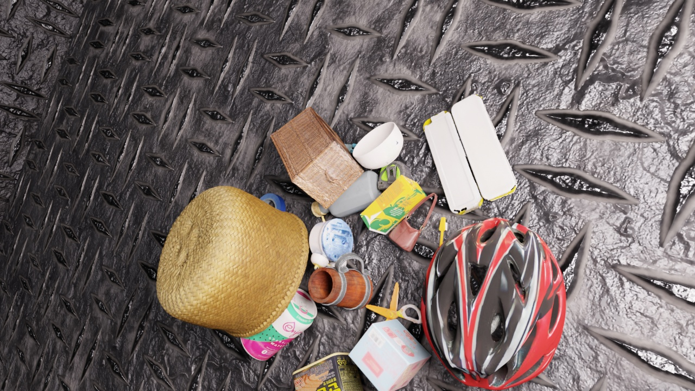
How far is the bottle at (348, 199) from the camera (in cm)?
104.7
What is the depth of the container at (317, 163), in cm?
104.3
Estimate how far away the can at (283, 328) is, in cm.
105.5
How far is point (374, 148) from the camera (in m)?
0.972
